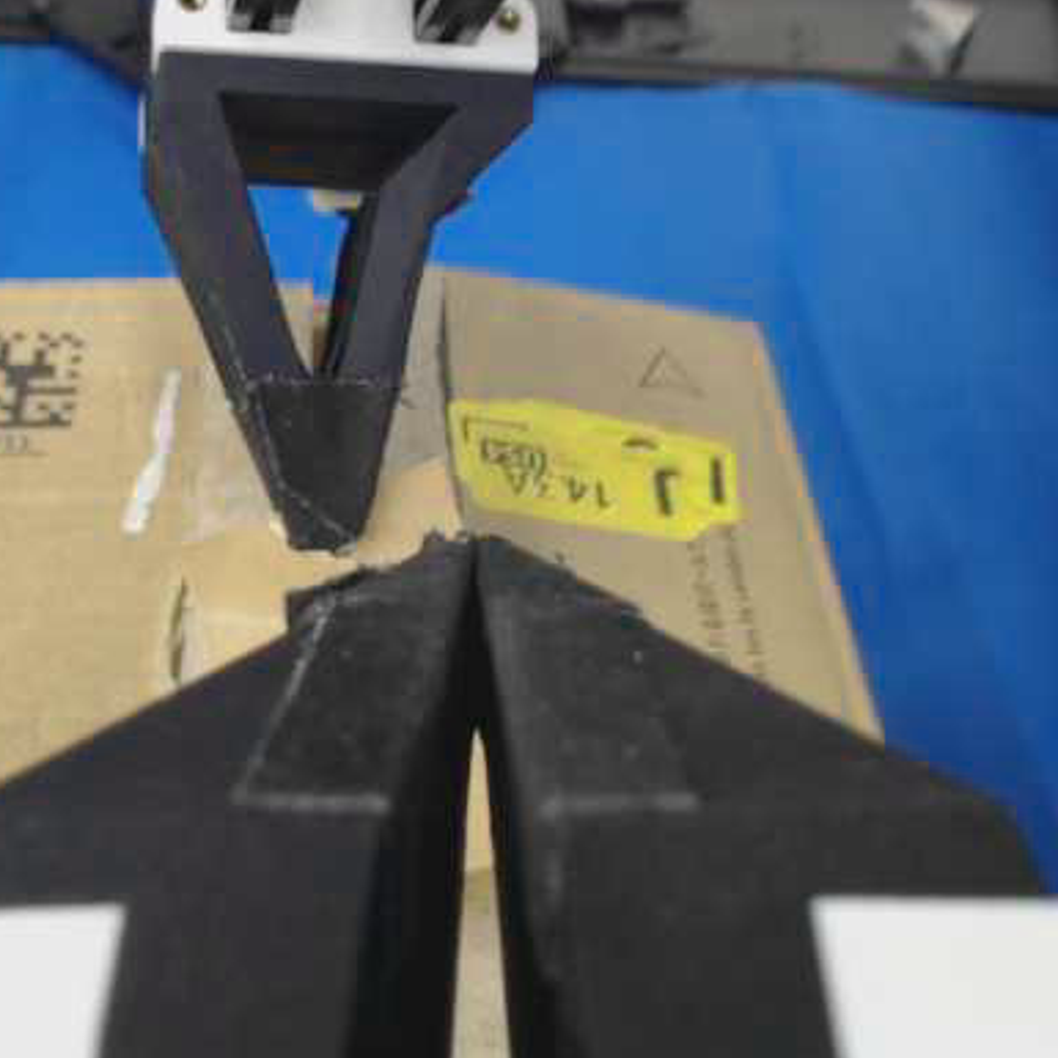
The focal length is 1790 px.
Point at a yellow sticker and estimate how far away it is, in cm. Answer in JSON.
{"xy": [534, 457], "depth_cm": 36.0}
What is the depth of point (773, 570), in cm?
35.2
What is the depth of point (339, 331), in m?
0.31
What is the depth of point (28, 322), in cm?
38.4
